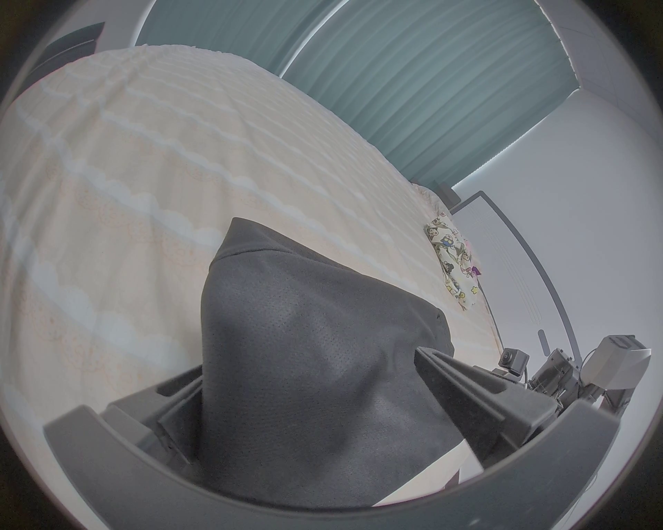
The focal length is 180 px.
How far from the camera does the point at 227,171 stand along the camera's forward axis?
0.145m

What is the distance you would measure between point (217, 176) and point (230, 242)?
0.083 metres

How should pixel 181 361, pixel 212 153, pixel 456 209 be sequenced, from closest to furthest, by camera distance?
pixel 181 361 < pixel 212 153 < pixel 456 209

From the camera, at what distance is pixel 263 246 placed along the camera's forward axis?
0.324ft

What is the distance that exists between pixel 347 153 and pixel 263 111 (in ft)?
0.852

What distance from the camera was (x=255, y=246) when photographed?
97 millimetres

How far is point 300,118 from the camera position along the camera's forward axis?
1.272 feet

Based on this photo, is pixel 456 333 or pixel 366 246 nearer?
pixel 366 246

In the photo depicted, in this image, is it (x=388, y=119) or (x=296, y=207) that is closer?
(x=296, y=207)

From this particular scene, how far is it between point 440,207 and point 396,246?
3.431 ft

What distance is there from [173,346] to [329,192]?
25.1 centimetres

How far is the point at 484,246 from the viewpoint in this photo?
1.052 m

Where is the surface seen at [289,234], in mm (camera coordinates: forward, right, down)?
(159, -38, -28)

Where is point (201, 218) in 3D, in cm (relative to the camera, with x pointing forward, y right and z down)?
(10.8, -9.2, -3.3)

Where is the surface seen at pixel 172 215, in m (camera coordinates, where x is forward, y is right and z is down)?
(0.094, -0.107, -0.034)

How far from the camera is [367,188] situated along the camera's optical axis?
39.1cm

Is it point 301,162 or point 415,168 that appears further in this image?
point 415,168

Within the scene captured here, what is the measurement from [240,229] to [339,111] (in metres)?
1.523

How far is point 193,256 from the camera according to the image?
0.094m

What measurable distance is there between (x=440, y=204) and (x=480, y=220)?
423 mm

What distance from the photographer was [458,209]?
1330 mm

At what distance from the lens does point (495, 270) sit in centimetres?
93.7

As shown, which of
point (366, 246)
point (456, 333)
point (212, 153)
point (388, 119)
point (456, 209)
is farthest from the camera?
point (456, 209)
